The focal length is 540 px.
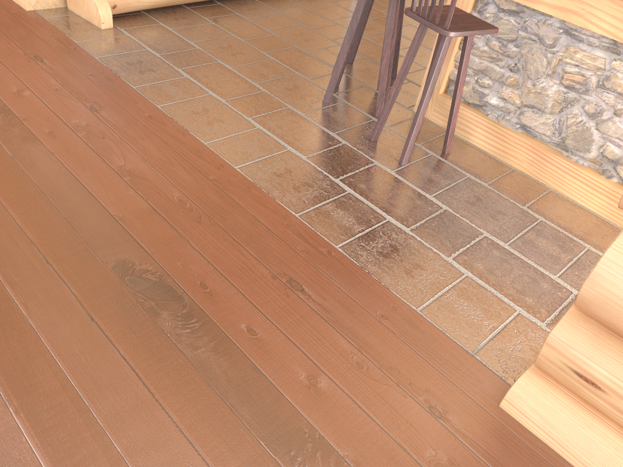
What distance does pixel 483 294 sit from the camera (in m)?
2.61

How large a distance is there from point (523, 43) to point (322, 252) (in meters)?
1.93

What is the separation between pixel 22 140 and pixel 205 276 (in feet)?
4.71

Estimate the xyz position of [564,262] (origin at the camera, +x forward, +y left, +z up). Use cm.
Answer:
(291, -137, -16)

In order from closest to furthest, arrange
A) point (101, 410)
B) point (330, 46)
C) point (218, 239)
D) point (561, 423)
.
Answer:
point (101, 410) → point (561, 423) → point (218, 239) → point (330, 46)

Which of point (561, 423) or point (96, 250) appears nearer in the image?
point (561, 423)

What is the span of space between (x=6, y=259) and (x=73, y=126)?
3.74 ft

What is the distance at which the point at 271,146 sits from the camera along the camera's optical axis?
3335 mm

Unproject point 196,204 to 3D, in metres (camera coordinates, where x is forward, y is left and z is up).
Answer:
(2.78, 0.59, 0.15)

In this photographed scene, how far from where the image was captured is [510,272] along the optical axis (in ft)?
9.08

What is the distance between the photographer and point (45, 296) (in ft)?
7.12

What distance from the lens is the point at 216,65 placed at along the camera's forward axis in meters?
4.11

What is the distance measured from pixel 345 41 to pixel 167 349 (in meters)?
2.50

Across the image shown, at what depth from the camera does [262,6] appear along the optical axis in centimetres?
536

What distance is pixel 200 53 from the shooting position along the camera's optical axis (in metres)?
4.24

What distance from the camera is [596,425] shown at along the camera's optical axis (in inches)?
76.8

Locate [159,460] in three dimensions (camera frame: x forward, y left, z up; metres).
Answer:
(1.74, 0.49, -0.73)

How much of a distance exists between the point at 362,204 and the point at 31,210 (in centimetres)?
168

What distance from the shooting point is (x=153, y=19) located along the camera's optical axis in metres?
4.63

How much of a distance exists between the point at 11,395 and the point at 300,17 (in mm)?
4453

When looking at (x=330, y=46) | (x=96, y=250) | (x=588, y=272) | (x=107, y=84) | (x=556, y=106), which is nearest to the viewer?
(x=96, y=250)

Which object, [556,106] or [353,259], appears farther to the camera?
[556,106]

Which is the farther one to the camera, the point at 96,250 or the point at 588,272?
the point at 588,272
